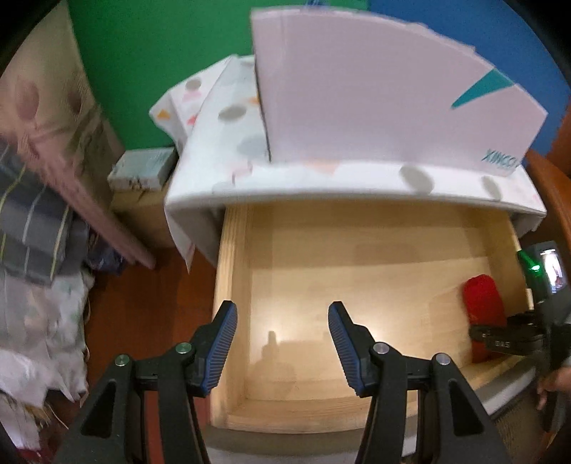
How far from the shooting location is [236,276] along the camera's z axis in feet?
0.686

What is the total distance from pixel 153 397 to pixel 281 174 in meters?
0.715

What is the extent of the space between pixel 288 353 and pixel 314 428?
0.102 meters

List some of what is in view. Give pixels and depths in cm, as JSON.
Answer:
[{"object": "small box", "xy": [141, 171], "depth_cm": 46.3}, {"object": "drawer", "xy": [232, 286], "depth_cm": 19.3}, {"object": "white cardboard box", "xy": [375, 100], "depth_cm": 10.8}, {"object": "dotted white cloth", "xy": [228, 154], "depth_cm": 17.2}]

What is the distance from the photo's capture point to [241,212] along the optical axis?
24.0 cm

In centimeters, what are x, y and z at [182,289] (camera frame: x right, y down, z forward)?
(-29.9, 13.3, 60.3)

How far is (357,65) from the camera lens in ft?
0.288

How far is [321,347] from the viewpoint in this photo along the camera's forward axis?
22.5 centimetres

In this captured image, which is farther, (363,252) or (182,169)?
(363,252)

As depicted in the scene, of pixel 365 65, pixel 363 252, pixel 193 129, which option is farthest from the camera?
pixel 363 252

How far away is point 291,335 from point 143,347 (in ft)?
1.859

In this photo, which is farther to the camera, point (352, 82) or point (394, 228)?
point (394, 228)

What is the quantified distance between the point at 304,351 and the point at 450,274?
232 millimetres

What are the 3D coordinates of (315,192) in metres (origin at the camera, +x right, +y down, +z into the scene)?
(0.023, -0.037, 0.149)

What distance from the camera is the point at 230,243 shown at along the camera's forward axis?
209 mm

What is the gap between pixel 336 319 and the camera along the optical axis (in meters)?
0.102

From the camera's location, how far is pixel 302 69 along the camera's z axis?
0.305ft

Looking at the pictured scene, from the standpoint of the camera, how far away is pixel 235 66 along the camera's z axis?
270 mm
